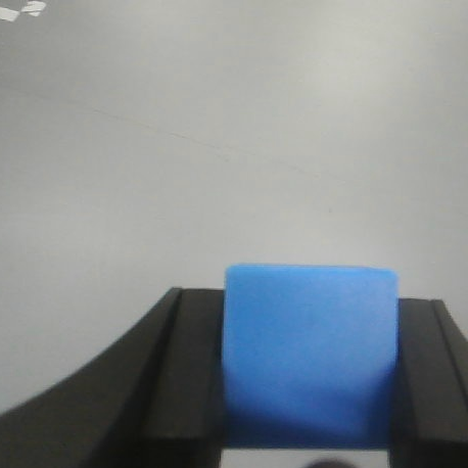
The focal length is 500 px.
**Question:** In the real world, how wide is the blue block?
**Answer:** It measures about 0.033 meters.

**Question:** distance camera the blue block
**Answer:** Looks like 0.098 meters.

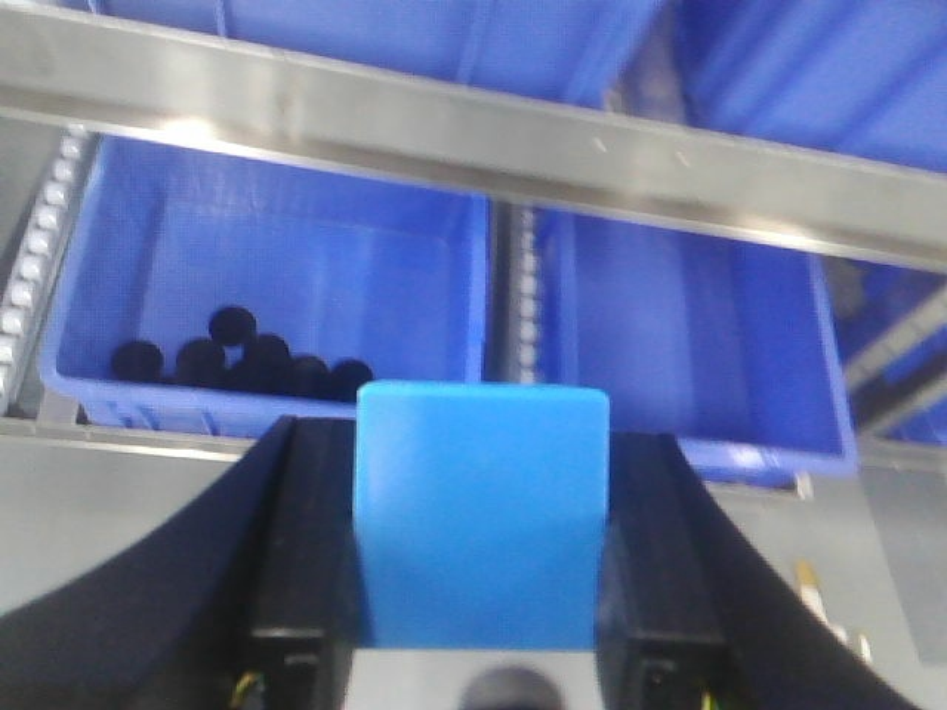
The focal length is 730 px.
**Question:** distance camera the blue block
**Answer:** Looks like 0.100 meters.

